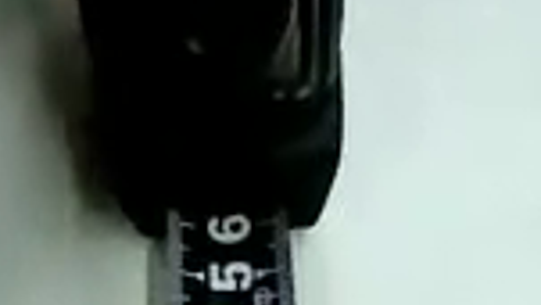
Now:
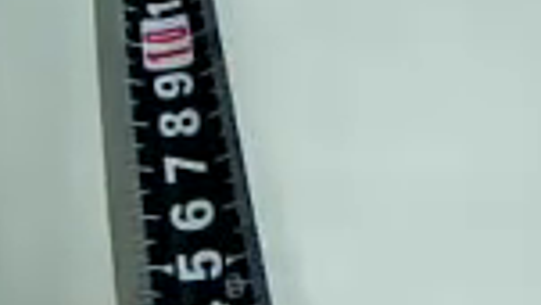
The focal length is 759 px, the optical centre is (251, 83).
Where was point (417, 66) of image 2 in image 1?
out of view
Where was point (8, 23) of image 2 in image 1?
out of view
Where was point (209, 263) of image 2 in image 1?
moved
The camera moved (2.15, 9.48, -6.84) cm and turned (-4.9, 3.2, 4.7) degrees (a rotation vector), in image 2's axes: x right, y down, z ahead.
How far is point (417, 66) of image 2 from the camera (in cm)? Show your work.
Same point in image 1: out of view, so can't triangulate
Depth ≈ 17.5 cm
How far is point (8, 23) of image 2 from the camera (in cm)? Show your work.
Same point in image 1: out of view, so can't triangulate
Depth ≈ 18.3 cm
